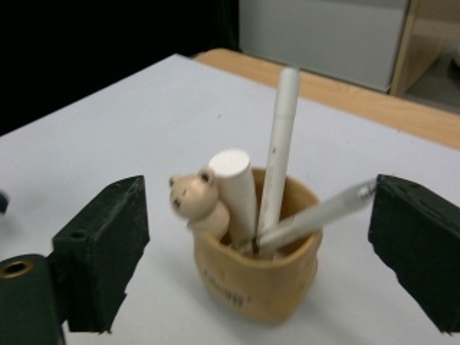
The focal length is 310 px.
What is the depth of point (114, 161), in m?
0.36
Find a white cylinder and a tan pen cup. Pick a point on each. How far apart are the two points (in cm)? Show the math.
White cylinder: pixel (230, 161), depth ≈ 18.0 cm
Tan pen cup: pixel (258, 285), depth ≈ 16.7 cm
Offset across the image ≈ 6.8 cm
Depth offset = 18.0 − 16.7 = 1.3 cm
Distance = √(offset across the image² + depth offset²) = √(6.8² + 1.3²) = 6.9 cm
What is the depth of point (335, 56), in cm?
147.5
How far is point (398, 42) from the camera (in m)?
1.27
